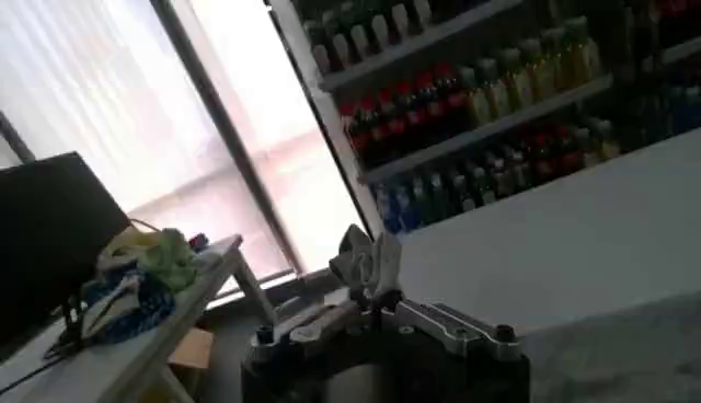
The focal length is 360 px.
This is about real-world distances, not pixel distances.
[INFO] distance between the spot at pixel (19, 140) and the spot at pixel (145, 342): 2.23 m
[INFO] farther-by the spot at pixel (505, 107) vs the spot at pixel (145, 342): 0.57 m
[INFO] further back: the spot at pixel (19, 140) or the spot at pixel (480, 36): the spot at pixel (19, 140)
